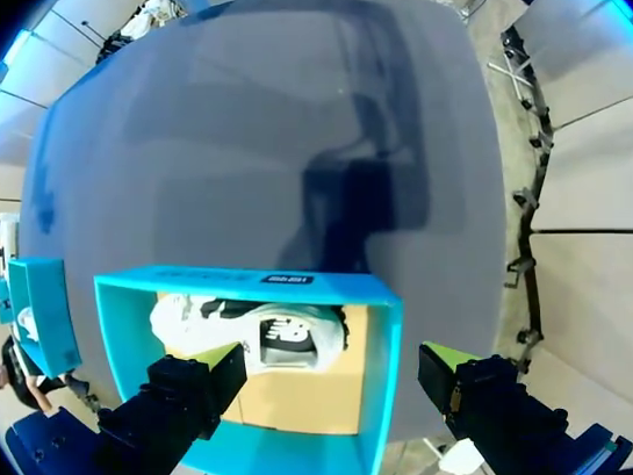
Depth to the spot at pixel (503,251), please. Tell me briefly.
The estimated depth of the spot at pixel (503,251) from the camera is 12.7 in.

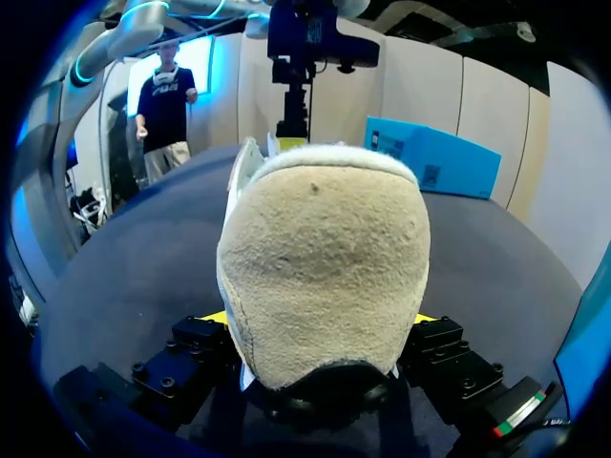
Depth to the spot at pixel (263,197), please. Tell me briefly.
The estimated depth of the spot at pixel (263,197) from the camera is 2.2 in.

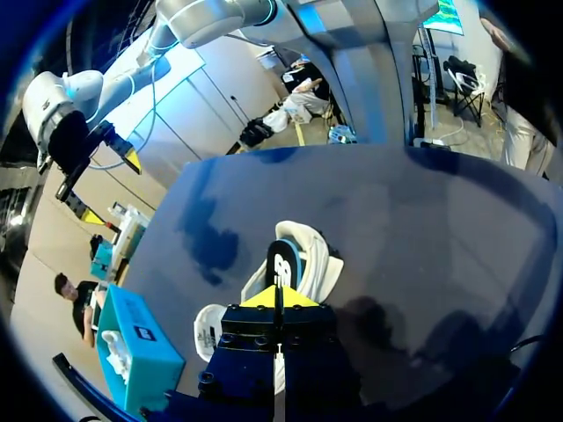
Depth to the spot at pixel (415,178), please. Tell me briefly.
The estimated depth of the spot at pixel (415,178) from the camera is 11.4 in.

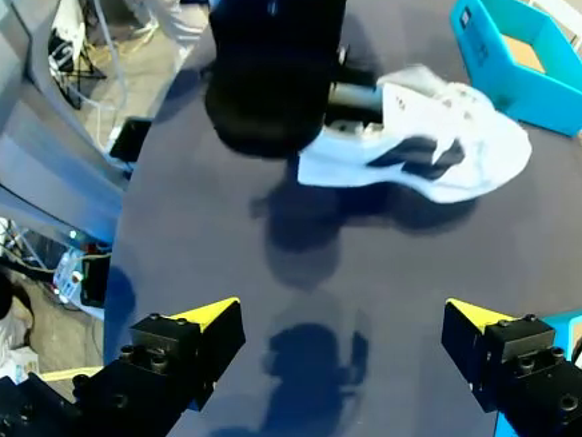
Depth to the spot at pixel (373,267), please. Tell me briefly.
The estimated depth of the spot at pixel (373,267) from the camera is 14.6 in.

